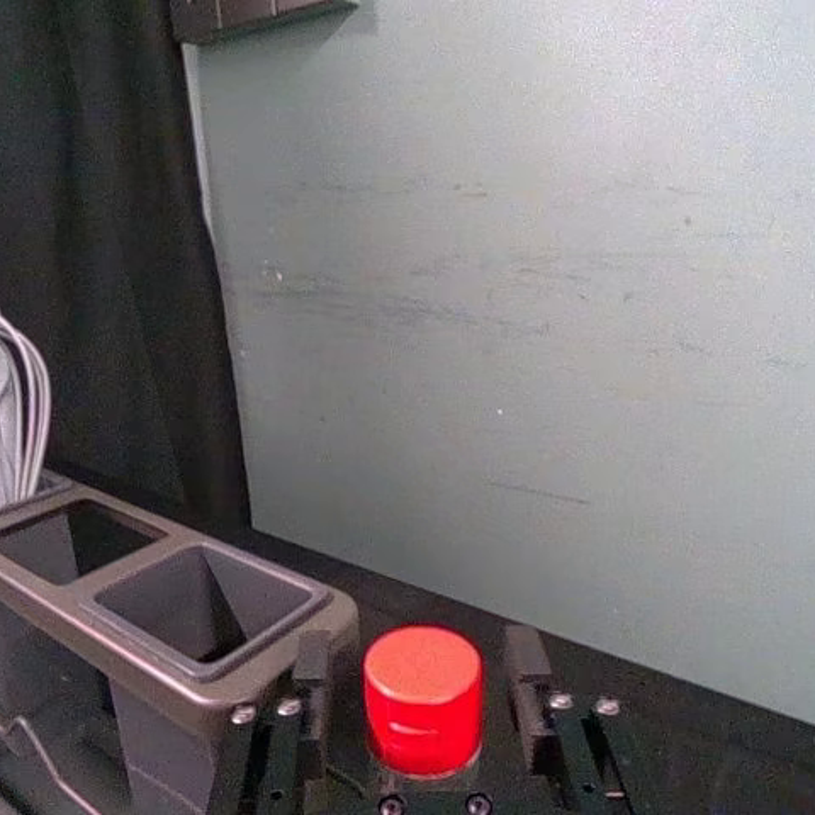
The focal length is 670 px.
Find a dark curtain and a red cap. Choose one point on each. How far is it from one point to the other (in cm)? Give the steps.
Dark curtain: pixel (16, 185), depth: about 79.6 cm
Red cap: pixel (421, 696), depth: about 15.4 cm
Difference across the image: about 55.2 cm
Depth difference = 79.6 - 15.4 = 64.2 cm
Distance = sqrt(difference across the image^2 + depth difference^2) = sqrt(55.2^2 + 64.2^2) = 84.7 cm
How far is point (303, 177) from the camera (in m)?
0.821
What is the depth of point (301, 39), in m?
0.764
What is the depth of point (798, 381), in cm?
57.5
